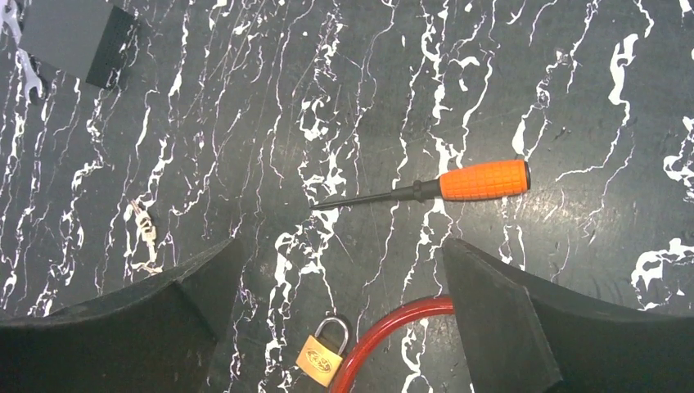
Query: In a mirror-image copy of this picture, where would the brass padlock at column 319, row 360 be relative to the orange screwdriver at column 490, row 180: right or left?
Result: right
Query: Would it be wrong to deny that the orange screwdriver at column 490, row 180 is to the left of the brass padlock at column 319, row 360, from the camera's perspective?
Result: no
